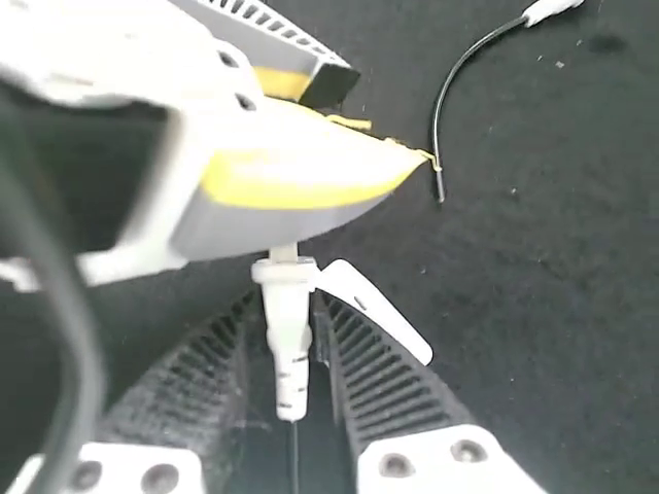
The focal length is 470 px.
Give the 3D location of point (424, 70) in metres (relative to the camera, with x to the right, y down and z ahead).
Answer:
(0.049, -0.083, 0.229)

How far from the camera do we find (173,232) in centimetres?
7.2

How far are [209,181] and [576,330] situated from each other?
17.6cm

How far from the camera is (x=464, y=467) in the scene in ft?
0.240

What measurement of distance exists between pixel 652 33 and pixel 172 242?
0.966 feet

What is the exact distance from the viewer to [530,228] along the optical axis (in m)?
0.205

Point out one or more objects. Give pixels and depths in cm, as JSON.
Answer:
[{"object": "small white two-prong plug", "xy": [285, 330], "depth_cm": 11.8}]

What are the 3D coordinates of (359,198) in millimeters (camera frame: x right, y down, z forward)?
(7, -9, 96)

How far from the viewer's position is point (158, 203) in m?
0.068

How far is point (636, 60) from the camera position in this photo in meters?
0.246

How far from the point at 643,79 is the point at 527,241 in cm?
12.0

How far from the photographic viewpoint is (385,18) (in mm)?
237

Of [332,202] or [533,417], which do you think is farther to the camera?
[533,417]

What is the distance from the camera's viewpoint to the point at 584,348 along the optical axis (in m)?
0.189

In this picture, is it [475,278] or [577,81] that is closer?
[475,278]

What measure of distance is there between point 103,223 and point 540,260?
0.183 m

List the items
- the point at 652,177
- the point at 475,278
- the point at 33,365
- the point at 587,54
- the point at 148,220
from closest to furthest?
the point at 148,220 → the point at 33,365 → the point at 475,278 → the point at 652,177 → the point at 587,54

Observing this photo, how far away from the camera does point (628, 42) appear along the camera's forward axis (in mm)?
249
